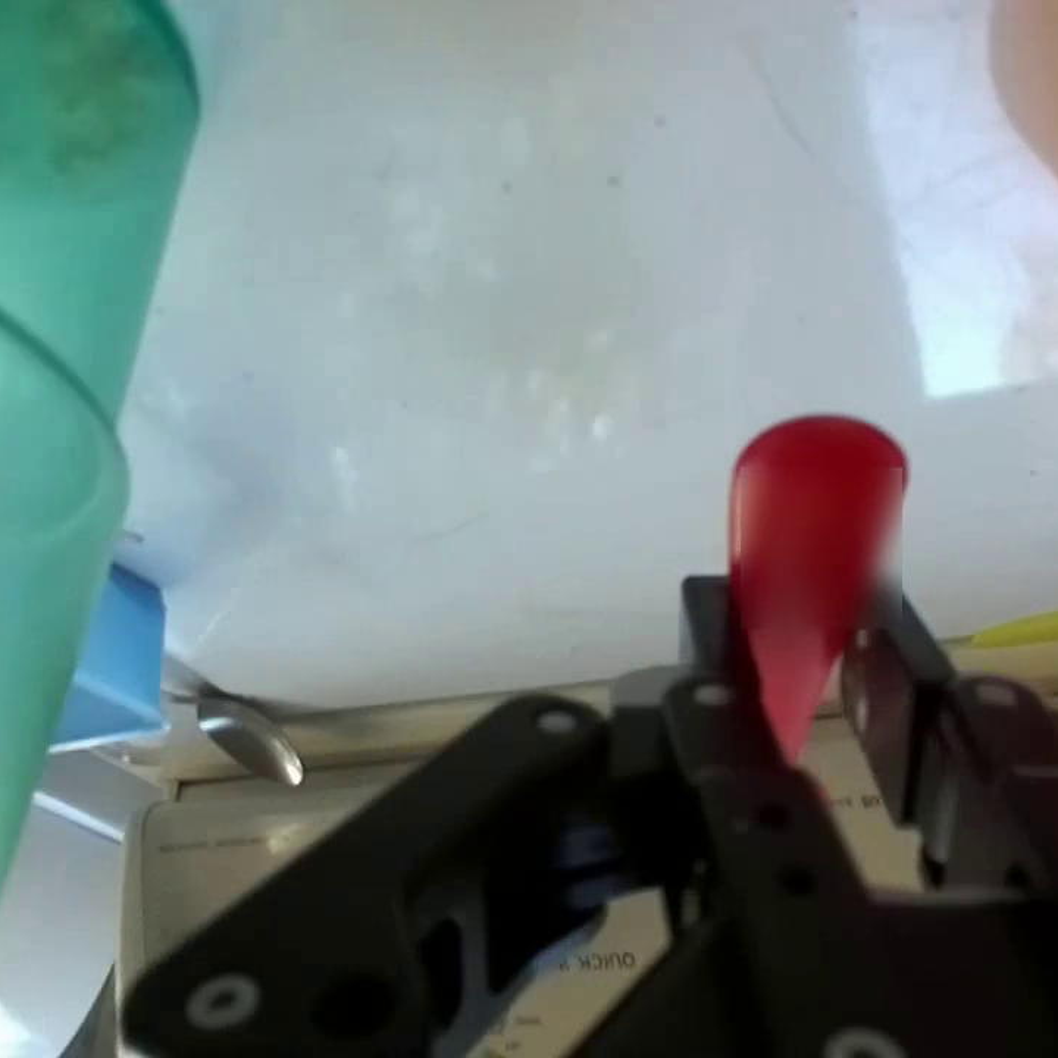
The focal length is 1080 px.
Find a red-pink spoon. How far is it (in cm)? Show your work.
Position in the image: (816, 538)
Edges: (729, 573), (868, 599)
Apparent span = √((868 − 729)² + (599 − 573)²) = 141 px
Real span ≈ 2.0 cm
Distance = focal length × real span ÷ apparent span = 1080 × 2.0 ÷ 141 = 15.3 cm
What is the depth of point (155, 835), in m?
0.475
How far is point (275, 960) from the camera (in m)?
0.085
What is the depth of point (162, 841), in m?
0.473
